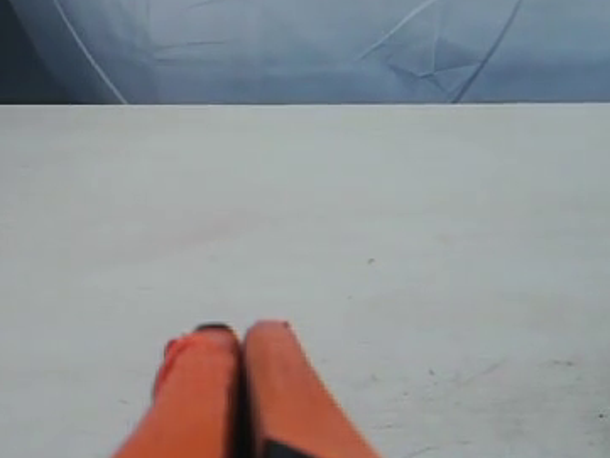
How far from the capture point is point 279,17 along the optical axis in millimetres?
711

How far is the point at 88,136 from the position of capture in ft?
2.07

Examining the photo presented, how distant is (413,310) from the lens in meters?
0.46

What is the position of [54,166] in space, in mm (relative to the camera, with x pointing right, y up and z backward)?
(-180, 45, -586)

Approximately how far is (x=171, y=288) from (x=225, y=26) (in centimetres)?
32.2

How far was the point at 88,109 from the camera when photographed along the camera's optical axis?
2.203 ft

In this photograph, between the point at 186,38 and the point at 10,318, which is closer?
the point at 10,318

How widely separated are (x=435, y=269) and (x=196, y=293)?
138 mm

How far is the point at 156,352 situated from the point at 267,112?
301 mm

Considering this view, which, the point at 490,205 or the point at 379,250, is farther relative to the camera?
the point at 490,205

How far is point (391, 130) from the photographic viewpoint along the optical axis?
65.0cm

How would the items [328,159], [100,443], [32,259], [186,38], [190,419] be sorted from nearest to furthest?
[190,419], [100,443], [32,259], [328,159], [186,38]

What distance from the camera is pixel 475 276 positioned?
49.0 cm

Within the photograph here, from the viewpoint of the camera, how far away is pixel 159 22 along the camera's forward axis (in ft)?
2.33

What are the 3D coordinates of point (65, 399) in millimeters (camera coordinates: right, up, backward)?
(-113, -80, -391)

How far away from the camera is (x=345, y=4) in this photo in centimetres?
71.0

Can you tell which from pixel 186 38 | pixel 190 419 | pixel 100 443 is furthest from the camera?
pixel 186 38

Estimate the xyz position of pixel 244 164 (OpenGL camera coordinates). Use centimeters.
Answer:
(-4.4, 4.6, -59.7)

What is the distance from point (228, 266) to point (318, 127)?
201mm

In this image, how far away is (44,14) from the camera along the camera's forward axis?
75.5 cm

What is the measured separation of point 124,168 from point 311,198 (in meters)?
0.14

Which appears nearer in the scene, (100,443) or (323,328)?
(100,443)

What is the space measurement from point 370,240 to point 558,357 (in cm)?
13.1
